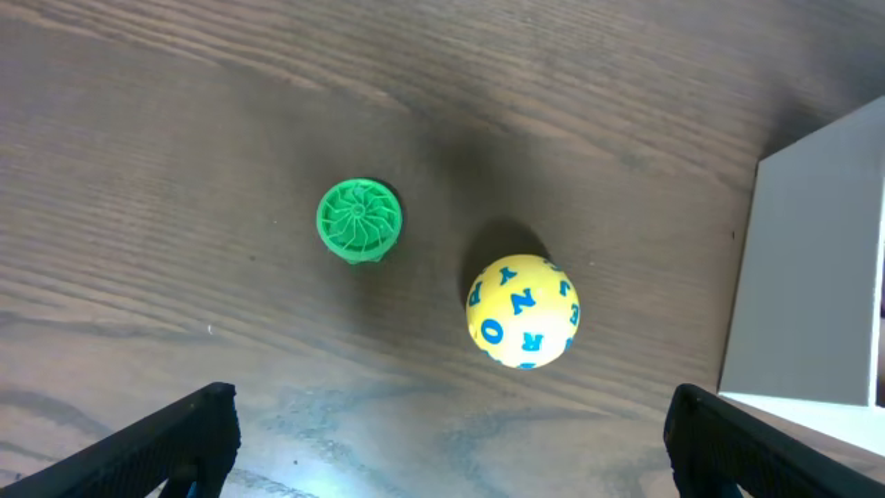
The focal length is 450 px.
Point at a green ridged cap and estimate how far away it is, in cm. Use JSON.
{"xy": [358, 220], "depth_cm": 27.4}
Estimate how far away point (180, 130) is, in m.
0.299
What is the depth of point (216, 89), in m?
0.310
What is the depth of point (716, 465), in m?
0.081
